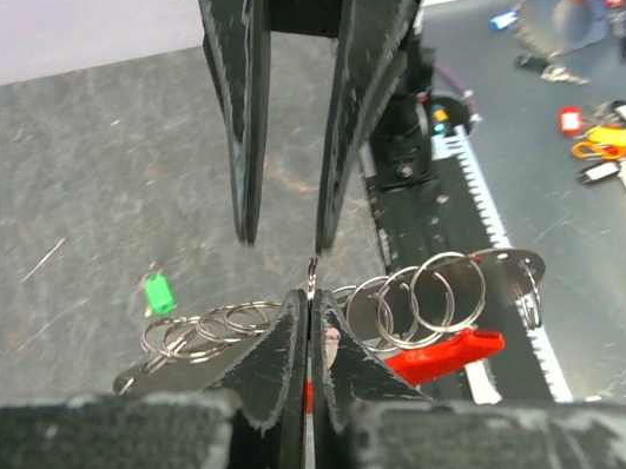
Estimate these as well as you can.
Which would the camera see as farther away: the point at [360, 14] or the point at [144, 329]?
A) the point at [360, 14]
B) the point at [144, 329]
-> B)
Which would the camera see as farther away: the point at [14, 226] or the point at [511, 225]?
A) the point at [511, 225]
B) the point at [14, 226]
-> B)
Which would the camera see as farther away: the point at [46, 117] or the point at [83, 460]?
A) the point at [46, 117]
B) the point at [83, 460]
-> A)
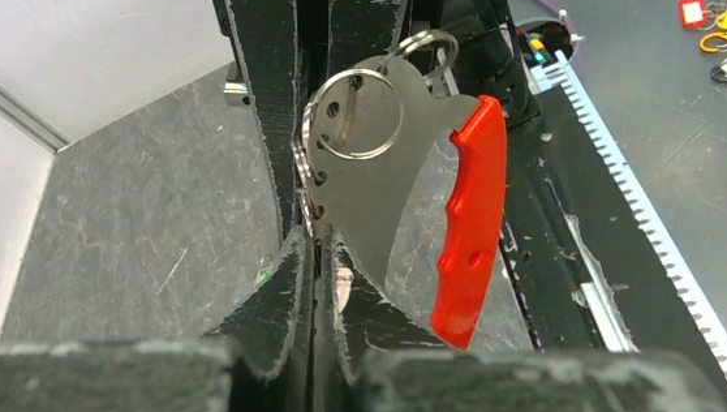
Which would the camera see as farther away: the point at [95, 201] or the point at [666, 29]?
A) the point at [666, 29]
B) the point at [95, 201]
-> B)
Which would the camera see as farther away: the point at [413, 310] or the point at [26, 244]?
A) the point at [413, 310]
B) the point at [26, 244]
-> B)
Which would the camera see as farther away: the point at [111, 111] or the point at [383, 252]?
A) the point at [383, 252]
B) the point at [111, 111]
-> B)
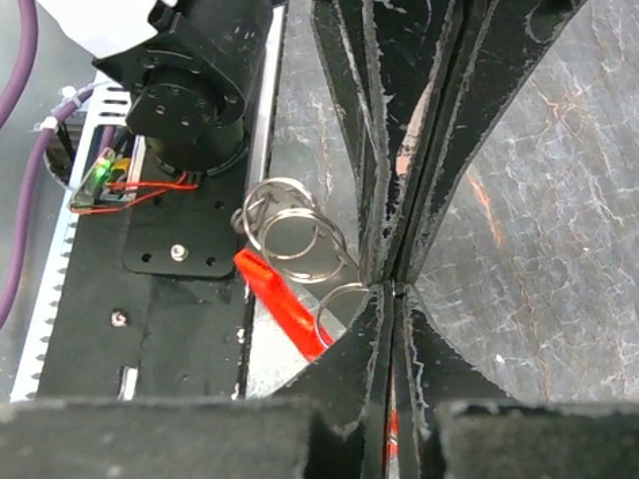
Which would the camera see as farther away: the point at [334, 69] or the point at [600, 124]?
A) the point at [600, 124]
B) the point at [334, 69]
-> A)
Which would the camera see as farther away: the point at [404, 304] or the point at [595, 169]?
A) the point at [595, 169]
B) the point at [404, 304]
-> A)
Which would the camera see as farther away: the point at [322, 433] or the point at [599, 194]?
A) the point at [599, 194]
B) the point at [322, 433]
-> A)
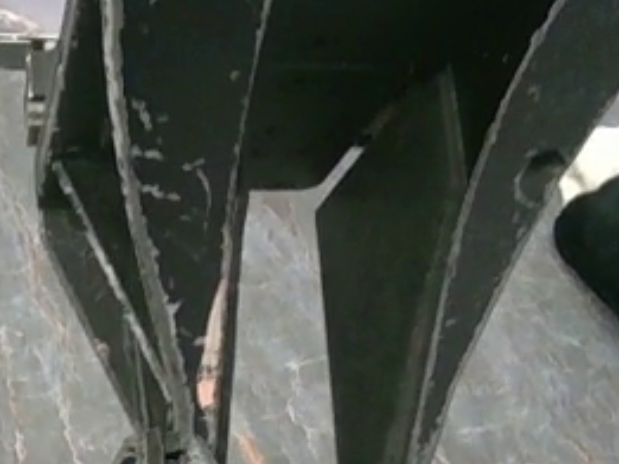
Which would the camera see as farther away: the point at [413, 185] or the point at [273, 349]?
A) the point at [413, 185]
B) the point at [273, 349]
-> B)
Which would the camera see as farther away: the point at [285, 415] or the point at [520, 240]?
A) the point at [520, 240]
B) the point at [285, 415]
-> B)
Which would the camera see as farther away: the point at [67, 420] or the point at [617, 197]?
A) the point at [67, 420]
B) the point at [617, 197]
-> B)
